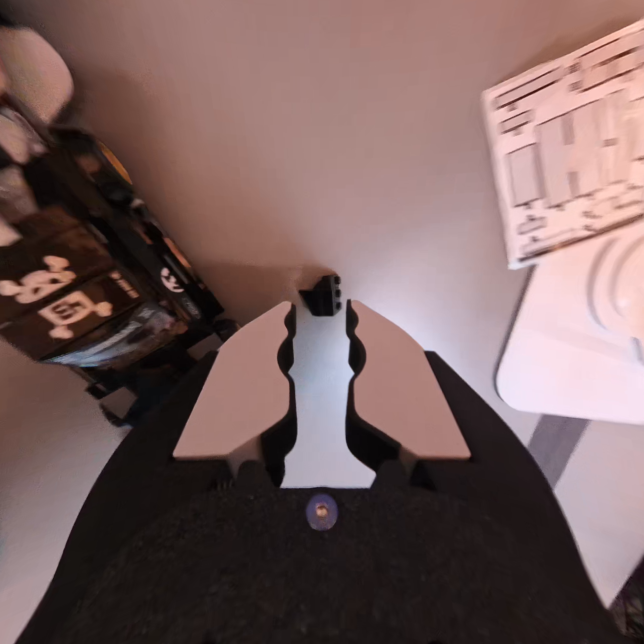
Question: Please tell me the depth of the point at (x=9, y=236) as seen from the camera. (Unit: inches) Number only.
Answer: 3.4

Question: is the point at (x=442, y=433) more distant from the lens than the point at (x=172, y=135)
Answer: No.

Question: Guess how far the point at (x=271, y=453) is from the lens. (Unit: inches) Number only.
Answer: 2.8

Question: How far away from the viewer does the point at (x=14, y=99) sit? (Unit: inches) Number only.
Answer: 3.9

